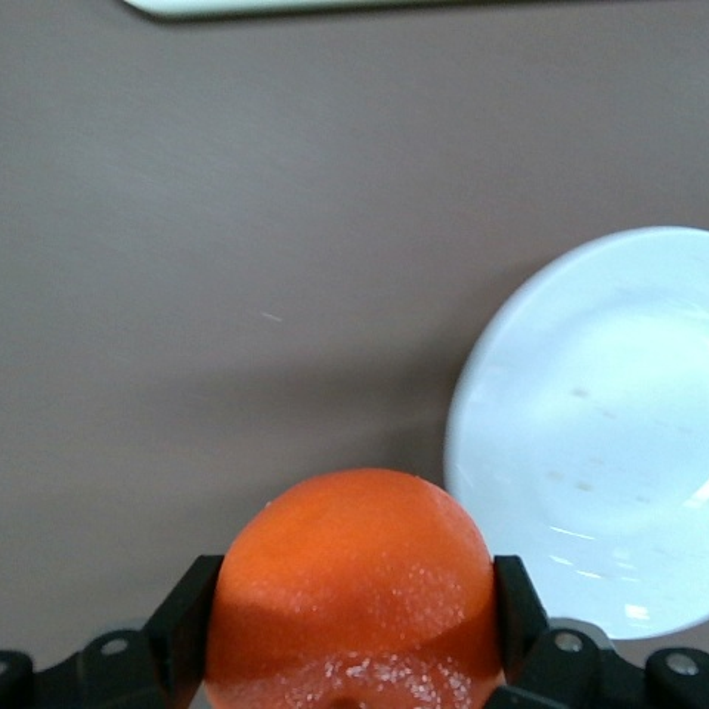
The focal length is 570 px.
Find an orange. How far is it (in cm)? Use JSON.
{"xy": [355, 601], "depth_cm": 11.8}
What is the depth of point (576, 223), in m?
0.306
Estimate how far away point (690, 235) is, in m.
0.281
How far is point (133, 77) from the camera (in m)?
0.260
